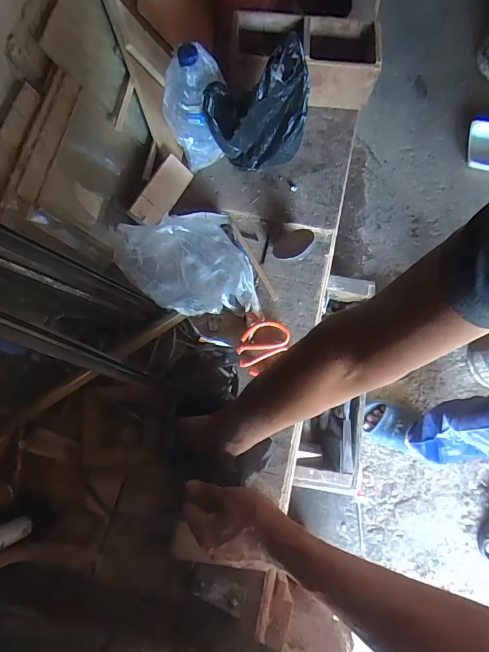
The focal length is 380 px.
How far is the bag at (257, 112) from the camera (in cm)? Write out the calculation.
Endpoints: (288, 34), (287, 162)
Physical span ≈ 22.1 cm
Span in pixels = √((288 - 287)² + (162 - 34)²) = 128 px
Depth = focal length × physical span / span in pixels = 380 × 22.1 / 128 = 65.6 cm
